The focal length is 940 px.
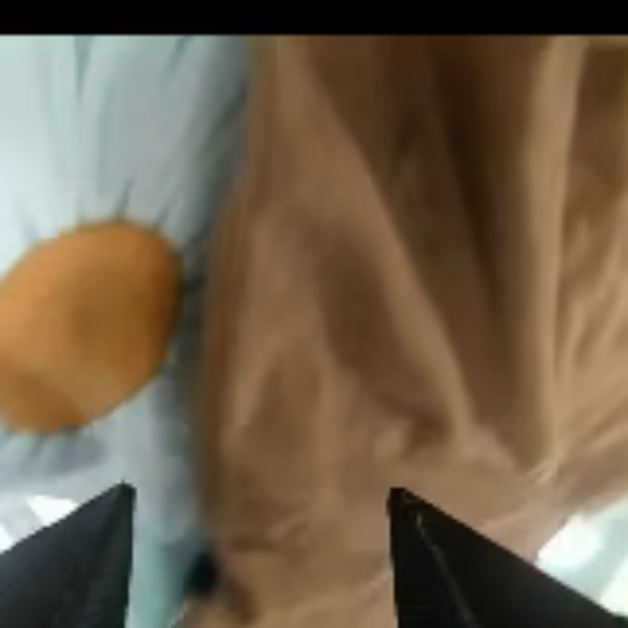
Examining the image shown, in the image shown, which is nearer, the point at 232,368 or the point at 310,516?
the point at 232,368

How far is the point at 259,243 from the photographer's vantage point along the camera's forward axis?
0.170 meters

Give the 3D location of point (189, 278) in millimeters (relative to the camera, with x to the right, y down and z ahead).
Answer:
(-22, -6, 164)

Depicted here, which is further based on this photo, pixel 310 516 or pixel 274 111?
pixel 310 516

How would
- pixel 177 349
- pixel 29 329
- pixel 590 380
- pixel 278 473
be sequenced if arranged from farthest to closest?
pixel 590 380 > pixel 278 473 > pixel 177 349 > pixel 29 329

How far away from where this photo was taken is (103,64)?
0.442 ft

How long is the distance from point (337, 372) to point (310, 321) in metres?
0.020

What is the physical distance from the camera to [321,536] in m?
0.232

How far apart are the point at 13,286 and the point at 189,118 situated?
0.126 feet

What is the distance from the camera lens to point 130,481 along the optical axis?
6.99 inches

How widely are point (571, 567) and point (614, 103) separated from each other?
0.256 metres

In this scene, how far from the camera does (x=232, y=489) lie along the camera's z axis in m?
0.198

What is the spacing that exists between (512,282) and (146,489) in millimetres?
101

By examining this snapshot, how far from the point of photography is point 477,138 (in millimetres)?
201

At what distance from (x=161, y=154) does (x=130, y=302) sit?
2.6 cm

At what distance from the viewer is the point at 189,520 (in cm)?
19.8

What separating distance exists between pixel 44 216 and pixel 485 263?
11.7cm

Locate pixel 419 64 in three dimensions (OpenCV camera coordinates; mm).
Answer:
(20, -47, 181)

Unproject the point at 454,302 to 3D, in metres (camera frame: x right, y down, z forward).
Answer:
(0.033, -0.003, 0.225)

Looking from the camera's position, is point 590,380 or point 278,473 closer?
point 278,473

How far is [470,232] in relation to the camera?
0.216m

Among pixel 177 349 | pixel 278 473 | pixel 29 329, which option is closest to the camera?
pixel 29 329

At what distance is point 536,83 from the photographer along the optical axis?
0.198 meters
